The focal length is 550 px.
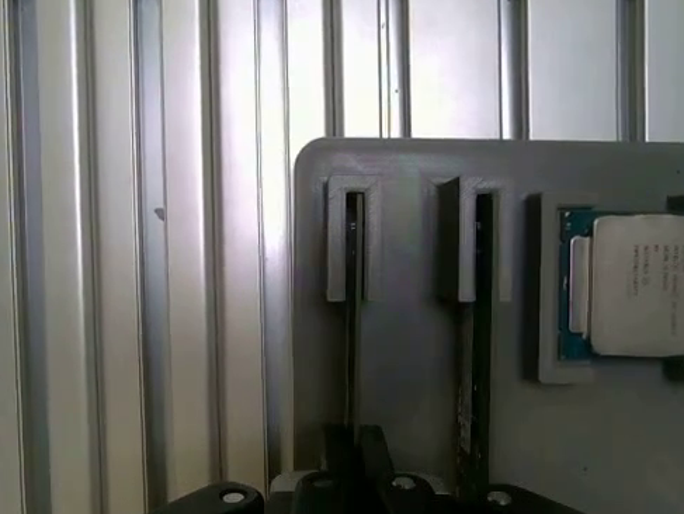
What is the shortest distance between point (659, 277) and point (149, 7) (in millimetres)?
179

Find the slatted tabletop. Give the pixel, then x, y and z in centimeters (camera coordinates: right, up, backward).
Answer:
[72,282], at (-8.8, -0.8, -17.4)

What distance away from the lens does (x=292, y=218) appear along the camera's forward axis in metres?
0.180

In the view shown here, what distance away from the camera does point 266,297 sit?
0.179m

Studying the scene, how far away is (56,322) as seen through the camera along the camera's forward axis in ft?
0.569

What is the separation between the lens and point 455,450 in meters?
0.174

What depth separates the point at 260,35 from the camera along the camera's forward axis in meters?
0.181

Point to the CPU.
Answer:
(656, 285)

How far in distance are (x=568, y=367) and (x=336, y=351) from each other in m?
0.070

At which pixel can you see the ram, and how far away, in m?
(351,295), 0.164 m

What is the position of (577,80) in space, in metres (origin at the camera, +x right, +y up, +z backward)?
(0.077, 0.058, -0.187)

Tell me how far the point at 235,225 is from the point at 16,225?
0.236 ft

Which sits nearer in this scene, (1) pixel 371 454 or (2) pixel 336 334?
(1) pixel 371 454

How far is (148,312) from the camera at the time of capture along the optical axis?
17.7cm

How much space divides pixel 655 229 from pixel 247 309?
0.411 ft

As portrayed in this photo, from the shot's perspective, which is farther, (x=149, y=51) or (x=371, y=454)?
(x=149, y=51)

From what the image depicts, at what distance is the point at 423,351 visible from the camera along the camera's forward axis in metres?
0.174

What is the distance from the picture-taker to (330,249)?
15.8 centimetres

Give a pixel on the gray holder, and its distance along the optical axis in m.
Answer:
(415,353), 0.174 m

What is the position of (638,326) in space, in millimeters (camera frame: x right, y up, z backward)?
(87, -21, -167)
